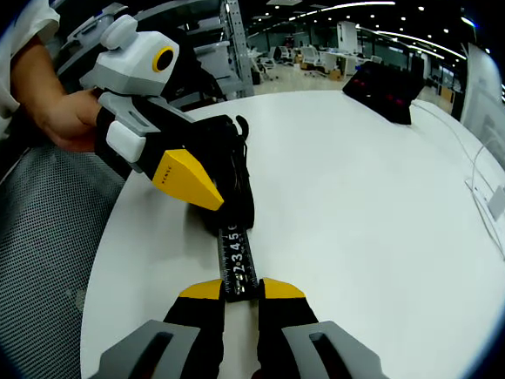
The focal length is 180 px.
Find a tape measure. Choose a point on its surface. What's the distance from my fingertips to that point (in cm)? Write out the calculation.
Where the fingertips would meet: at (247, 271), depth ≈ 12.5 cm
Tape measure: at (238, 274), depth ≈ 11.4 cm
Ahead = object depth - fingertip depth = 11.4 - 12.5 = -1.1 cm
Right of the fingertips ≈ -0.7 cm
Down from the fingertips ≈ -0.3 cm
Total distance = √(ahead² + right² + down²) = √((-1.1)² + (-0.7)² + (-0.3)²) = 1.3 cm
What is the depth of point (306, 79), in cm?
301.3
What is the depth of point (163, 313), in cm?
11.2
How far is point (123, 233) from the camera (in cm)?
17.7
